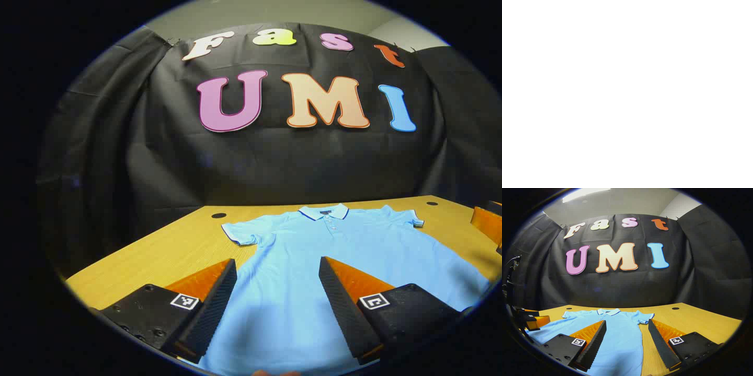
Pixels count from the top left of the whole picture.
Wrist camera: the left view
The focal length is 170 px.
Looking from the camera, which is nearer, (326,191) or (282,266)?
(282,266)

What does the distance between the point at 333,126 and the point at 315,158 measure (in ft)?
0.554

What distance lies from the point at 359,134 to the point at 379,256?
0.536 m

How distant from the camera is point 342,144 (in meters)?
0.552

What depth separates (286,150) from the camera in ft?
1.998

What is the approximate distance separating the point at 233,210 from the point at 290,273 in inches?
17.42

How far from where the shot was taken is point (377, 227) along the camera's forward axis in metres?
0.319

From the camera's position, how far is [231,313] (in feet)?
0.501

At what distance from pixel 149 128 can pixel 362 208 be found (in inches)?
40.23

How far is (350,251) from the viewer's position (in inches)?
9.99

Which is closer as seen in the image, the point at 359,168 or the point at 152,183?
the point at 359,168

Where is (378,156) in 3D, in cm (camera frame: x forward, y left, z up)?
(52.0, -50.5, 15.3)

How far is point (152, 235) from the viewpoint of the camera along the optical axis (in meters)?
0.429

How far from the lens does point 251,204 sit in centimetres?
69.9

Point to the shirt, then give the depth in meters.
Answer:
(321, 251), 0.280 meters

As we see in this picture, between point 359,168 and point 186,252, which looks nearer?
point 186,252

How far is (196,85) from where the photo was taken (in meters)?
0.627

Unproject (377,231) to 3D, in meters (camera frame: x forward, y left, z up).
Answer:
(0.296, -0.291, -0.119)
